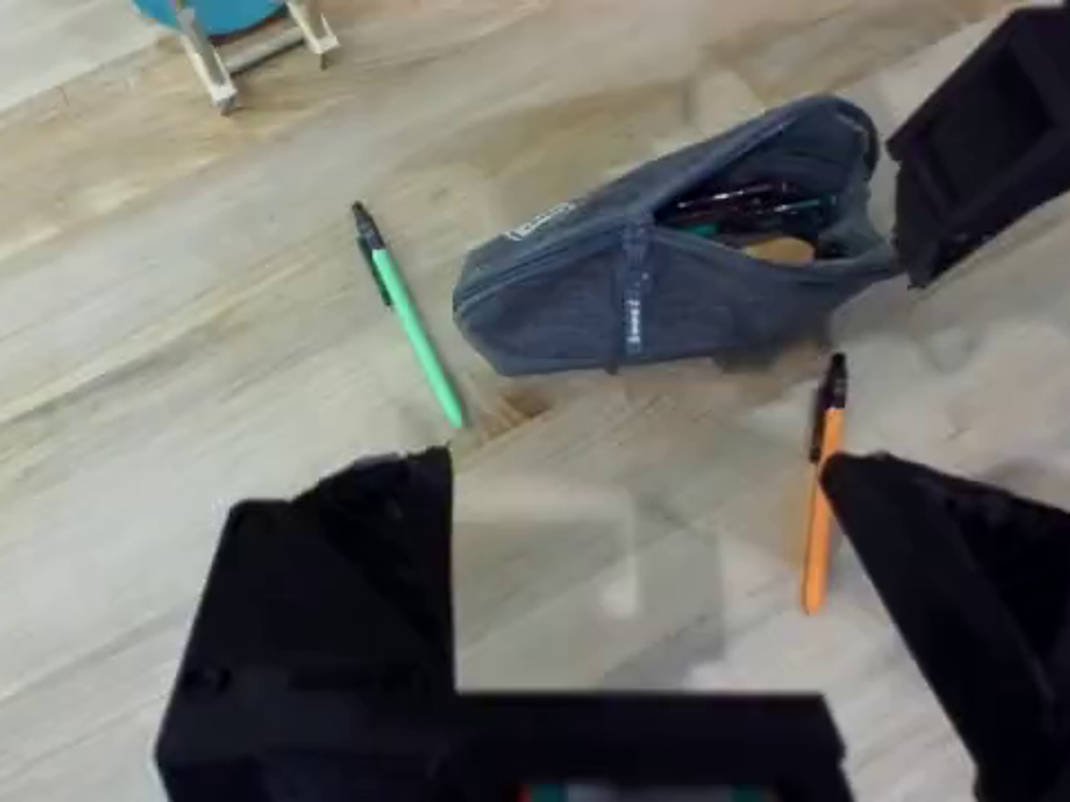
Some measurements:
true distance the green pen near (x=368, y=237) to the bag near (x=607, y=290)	14.7cm
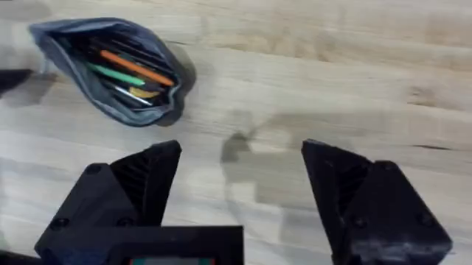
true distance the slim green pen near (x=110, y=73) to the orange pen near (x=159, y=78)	7.2cm
